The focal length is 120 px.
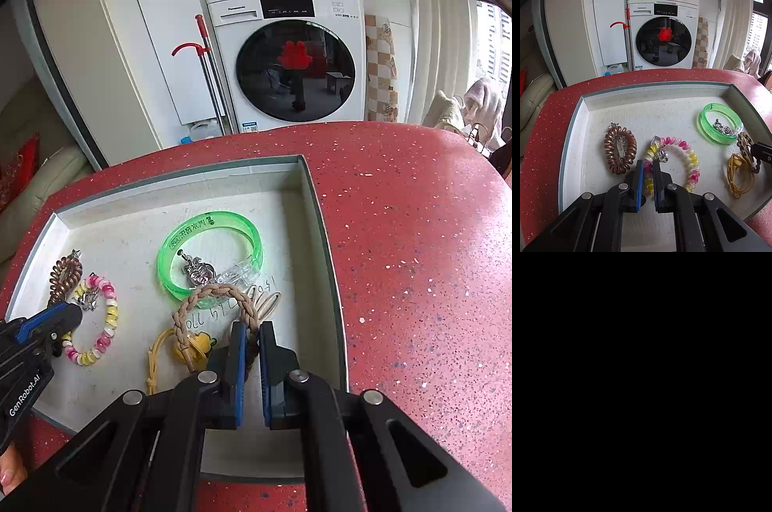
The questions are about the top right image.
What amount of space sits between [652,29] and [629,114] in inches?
37.86

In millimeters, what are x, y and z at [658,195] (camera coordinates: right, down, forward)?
(8, 46, 69)

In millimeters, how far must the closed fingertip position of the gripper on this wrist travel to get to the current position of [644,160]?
6

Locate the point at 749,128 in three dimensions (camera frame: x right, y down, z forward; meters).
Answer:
(0.188, 0.001, 0.156)

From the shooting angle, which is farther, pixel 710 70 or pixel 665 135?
pixel 710 70

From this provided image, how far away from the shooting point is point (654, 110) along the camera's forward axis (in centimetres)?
18.9

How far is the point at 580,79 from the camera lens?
28.63 inches

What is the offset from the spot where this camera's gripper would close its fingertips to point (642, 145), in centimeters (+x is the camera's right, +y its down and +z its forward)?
(-0.7, -1.8, 2.2)

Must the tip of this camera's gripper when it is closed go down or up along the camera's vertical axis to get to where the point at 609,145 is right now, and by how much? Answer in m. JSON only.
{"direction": "up", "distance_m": 0.020}

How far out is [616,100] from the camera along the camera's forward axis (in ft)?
0.631

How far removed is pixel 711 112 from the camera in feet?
0.601

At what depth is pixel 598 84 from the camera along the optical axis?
26.4 centimetres

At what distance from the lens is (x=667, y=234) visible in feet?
0.270

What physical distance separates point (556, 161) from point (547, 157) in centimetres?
2.8

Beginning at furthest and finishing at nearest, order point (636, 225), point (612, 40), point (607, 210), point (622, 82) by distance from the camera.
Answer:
point (612, 40), point (622, 82), point (636, 225), point (607, 210)

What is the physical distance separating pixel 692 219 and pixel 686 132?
0.125m

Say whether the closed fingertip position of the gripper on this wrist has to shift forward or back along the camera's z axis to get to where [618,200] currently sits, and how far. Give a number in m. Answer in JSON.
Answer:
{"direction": "back", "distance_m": 0.067}

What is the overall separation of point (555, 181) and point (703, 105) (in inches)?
10.59

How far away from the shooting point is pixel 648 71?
0.288 meters

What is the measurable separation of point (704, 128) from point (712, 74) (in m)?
0.232

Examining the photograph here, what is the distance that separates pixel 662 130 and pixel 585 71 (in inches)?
31.14

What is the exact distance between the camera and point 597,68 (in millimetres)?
739

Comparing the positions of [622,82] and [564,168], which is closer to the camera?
[564,168]

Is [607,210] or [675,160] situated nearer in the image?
[607,210]

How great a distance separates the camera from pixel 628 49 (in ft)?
2.374

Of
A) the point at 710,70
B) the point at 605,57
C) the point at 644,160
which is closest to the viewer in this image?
the point at 644,160

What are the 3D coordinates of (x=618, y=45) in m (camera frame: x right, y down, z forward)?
(-0.242, -0.704, 0.852)
